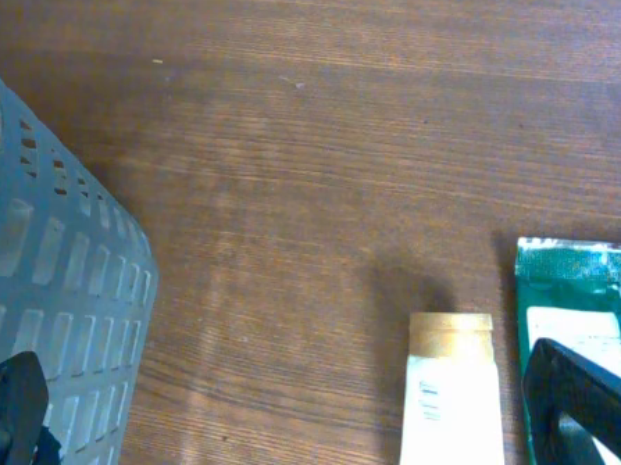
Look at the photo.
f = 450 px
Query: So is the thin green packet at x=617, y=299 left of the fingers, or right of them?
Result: right
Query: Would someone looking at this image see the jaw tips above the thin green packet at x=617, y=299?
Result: no
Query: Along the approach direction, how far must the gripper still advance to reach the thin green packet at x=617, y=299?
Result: 0.158 meters
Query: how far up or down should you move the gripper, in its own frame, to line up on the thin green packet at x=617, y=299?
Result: down 0.097 meters
